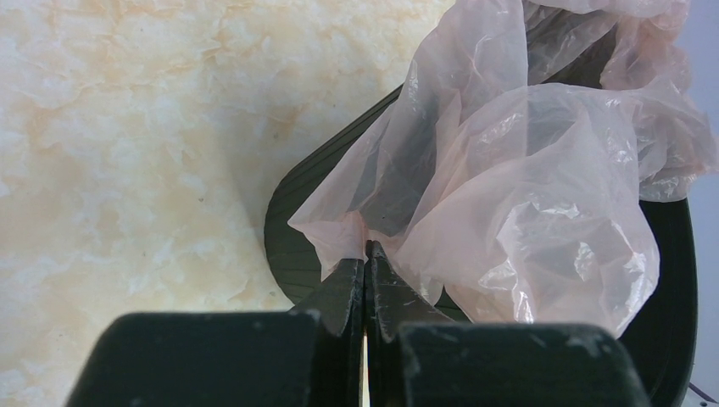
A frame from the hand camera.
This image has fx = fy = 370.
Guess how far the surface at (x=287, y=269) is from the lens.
32.3 cm, roughly.
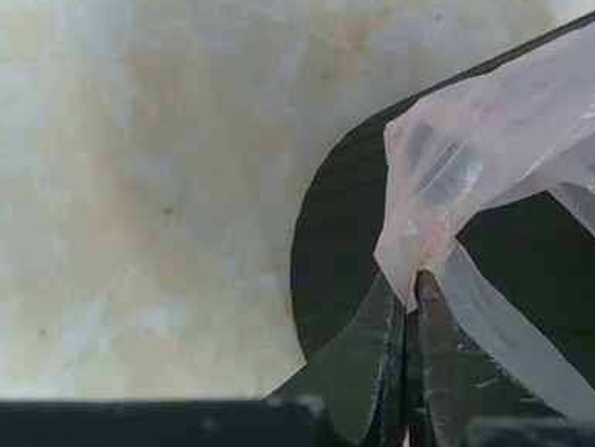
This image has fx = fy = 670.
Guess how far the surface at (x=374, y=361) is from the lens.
9.3 cm, roughly.
